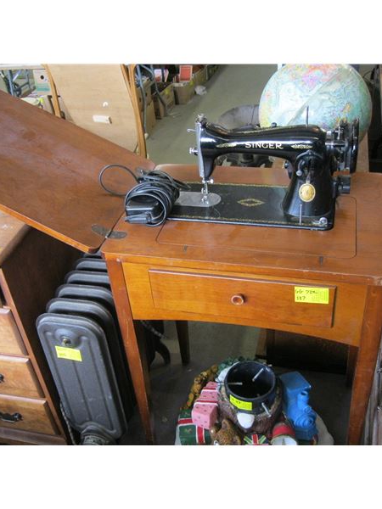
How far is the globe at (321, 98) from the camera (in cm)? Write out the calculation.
Opposite edges: (261, 92), (372, 109)
True size ≈ 32.9 cm
Size in pixels = √((372 − 261)² + (109 − 92)²) = 112 px
Focal length ≈ 500 px
Distance = focal length × true size ÷ size in pixels = 500 × 32.9 ÷ 112 = 146.9 cm
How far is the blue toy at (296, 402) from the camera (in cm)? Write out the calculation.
Opposite edges: (293, 371), (305, 442)
True size ≈ 22.6 cm
Size in pixels = √((305 − 293)² + (442 − 371)²) = 72 px
Distance = focal length × true size ÷ size in pixels = 500 × 22.6 ÷ 72 = 156.9 cm
